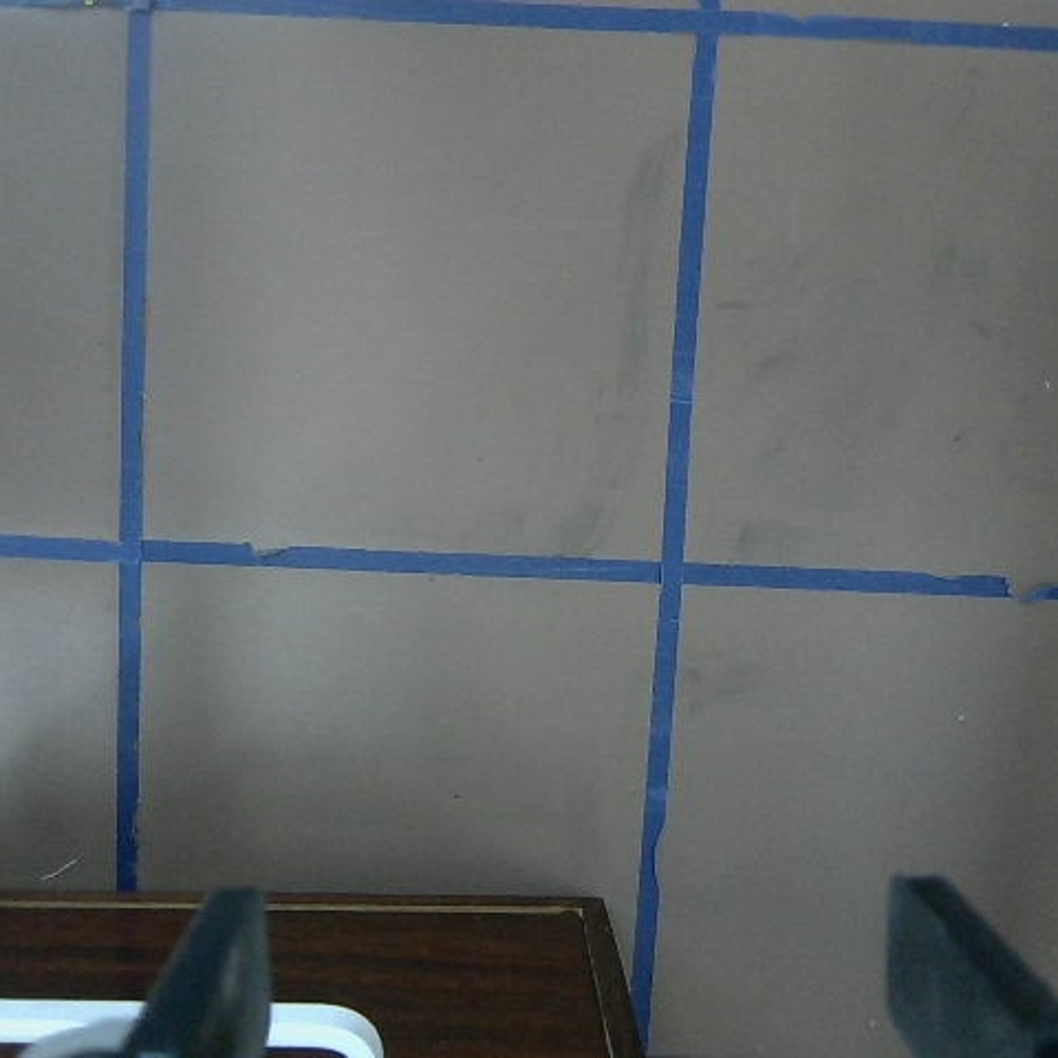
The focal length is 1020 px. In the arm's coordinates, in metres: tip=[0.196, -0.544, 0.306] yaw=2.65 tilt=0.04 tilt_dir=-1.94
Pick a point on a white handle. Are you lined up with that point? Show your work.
White handle: pixel (320, 1026)
Spot straight below the gripper: (526, 619)
Error right in the picture ≈ -0.067 m
Error up in the picture ≈ -0.101 m
Picture right, in the arm's axes = (cos(yaw), sin(yaw)) = (cos(2.65), sin(2.65)) = (-0.882, 0.472)
Picture up, in the arm's axes = (-sin(yaw), cos(yaw)) = (-0.472, -0.882)
Move = error right × picture right + error up × picture up = -0.067 × (-0.882, 0.472) + (-0.101) × (-0.472, -0.882) = (0.107, 0.057) m
New position = tip + move = (0.196, -0.544) + (0.107, 0.057) = (0.303, -0.487) m
Distance to move = √(0.107² + 0.057²) = 0.121 m
Lined up (within 0.02 m)? 0.121 ≥ 0.02, so no
